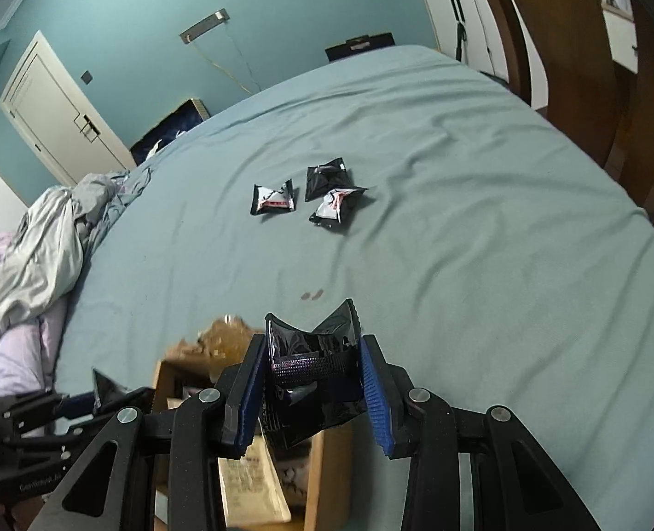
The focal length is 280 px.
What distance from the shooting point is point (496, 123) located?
354mm

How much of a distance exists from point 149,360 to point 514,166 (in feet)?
1.838

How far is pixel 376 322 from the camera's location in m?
0.260

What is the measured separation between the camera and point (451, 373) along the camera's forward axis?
0.207 metres

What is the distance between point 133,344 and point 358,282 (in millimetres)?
357

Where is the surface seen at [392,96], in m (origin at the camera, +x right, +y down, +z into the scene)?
(0.137, -0.347, 0.499)

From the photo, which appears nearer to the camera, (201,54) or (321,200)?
(321,200)

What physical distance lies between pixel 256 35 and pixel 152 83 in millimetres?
795

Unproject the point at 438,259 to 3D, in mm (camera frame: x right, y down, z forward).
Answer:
(112, -7, 270)

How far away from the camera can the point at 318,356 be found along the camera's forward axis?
4.34 inches

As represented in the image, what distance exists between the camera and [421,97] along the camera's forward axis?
461 millimetres

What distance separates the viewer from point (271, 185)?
0.453 metres

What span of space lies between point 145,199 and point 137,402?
0.720 m

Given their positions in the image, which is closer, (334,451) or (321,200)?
(334,451)

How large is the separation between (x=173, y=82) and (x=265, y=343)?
2089 millimetres

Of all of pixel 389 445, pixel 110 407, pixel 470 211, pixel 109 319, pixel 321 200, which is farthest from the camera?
pixel 109 319

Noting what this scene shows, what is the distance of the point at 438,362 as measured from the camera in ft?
0.710

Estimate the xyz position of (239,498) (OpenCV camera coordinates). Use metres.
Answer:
(-0.060, 0.166, 0.144)

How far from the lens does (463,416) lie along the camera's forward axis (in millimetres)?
69

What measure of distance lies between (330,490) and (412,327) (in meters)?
0.154

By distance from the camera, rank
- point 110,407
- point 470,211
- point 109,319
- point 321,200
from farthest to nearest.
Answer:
point 109,319
point 321,200
point 470,211
point 110,407

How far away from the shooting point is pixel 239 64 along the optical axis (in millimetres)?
1421
